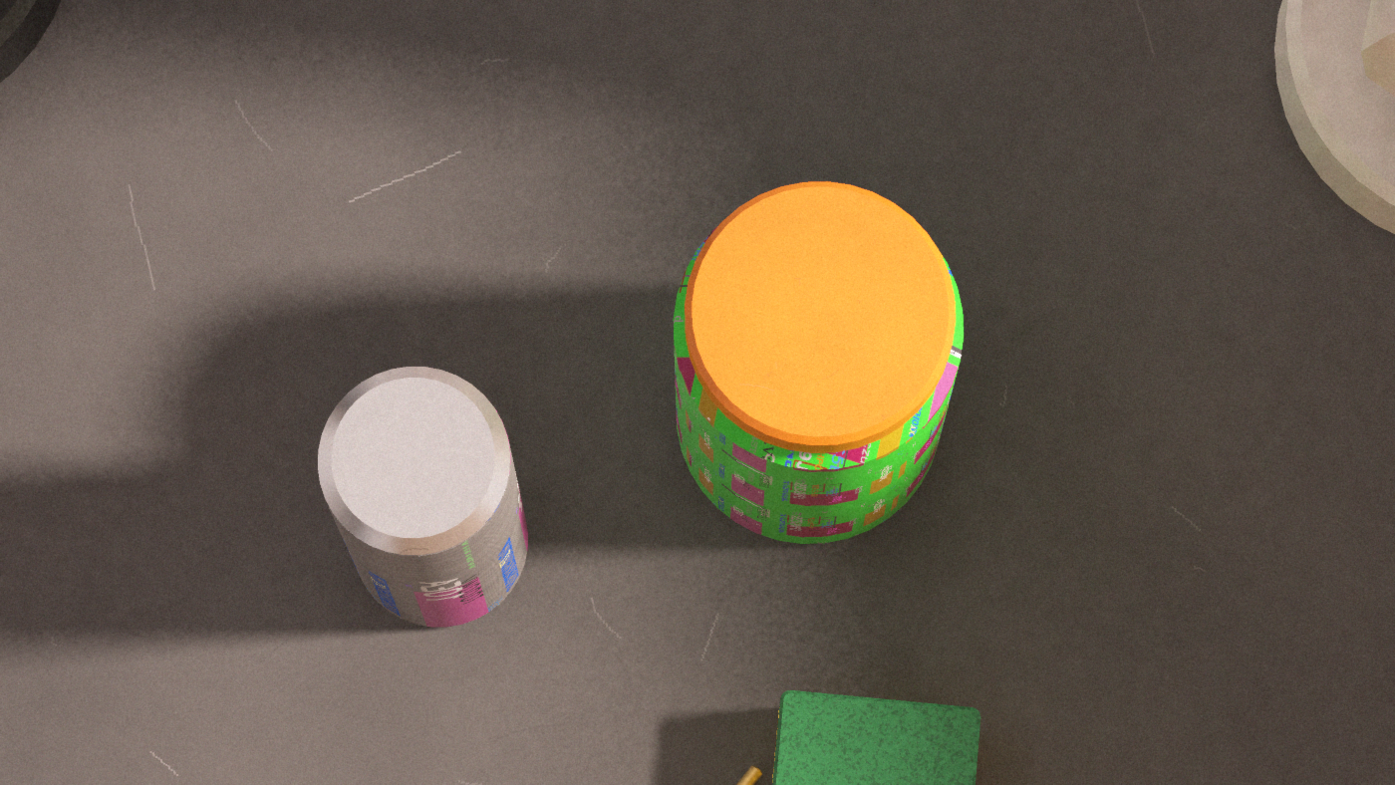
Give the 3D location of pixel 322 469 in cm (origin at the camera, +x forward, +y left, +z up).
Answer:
(122.2, 10.3, -2.1)

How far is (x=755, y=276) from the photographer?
48.07 inches

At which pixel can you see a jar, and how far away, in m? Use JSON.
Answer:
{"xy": [814, 361], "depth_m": 1.216}

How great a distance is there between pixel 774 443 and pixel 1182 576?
18.3 cm

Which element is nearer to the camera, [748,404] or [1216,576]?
[748,404]

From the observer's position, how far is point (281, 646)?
1.34 metres

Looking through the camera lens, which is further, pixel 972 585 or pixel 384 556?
pixel 972 585

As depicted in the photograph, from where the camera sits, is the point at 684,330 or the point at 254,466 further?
the point at 254,466

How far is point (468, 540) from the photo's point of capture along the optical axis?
1.22m

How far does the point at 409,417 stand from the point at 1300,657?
29.7 cm

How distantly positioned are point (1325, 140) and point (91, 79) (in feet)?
1.25

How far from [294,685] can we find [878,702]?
178 mm

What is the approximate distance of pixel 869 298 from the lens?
1220 millimetres

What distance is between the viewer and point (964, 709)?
1304 millimetres

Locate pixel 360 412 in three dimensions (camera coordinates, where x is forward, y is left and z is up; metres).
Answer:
(1.222, 0.093, -0.006)

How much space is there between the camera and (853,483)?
4.125 feet

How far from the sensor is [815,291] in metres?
1.22

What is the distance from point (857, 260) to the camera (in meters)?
1.22
